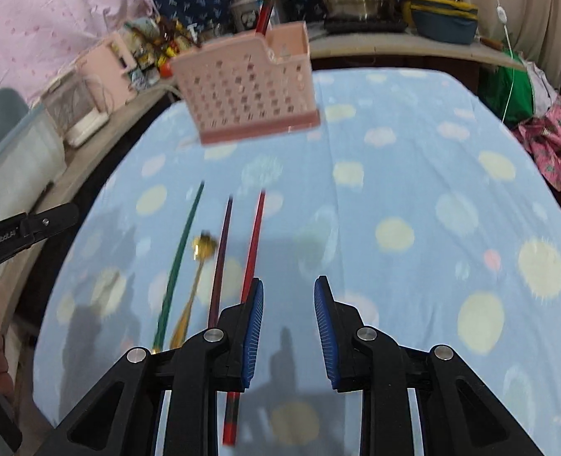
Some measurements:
sensor-to-spot at pixel (460, 350) distance (centimeters): 13.2
the spot at pixel (237, 344) depth (centimeters): 7.7
depth to the spot at pixel (335, 290) (centimeters): 18.8
the spot at pixel (197, 298) camera distance (centimeters): 21.1
the spot at pixel (395, 15) observed depth (centimeters): 59.5
the spot at pixel (276, 204) depth (centimeters): 25.5
the spot at pixel (409, 216) camera depth (centimeters): 21.0
